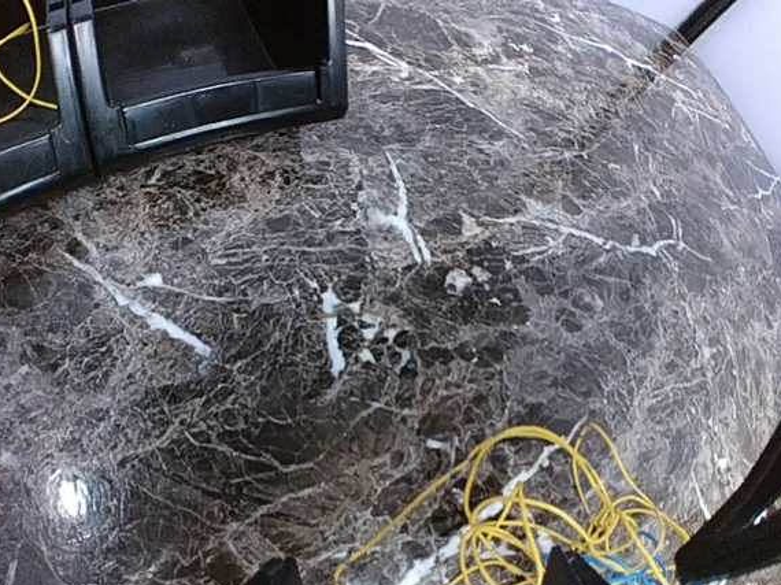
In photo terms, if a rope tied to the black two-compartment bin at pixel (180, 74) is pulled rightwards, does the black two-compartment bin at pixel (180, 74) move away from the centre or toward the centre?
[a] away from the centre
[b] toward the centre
b
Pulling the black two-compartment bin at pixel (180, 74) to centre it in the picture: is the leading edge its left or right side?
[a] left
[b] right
b
